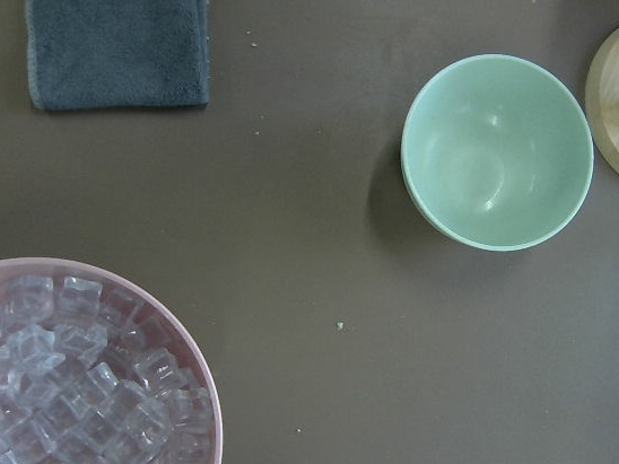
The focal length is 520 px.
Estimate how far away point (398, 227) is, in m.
0.400
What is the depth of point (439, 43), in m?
0.411
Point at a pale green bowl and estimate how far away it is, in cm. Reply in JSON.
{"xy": [496, 155], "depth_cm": 39.8}
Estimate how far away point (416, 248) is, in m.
0.401
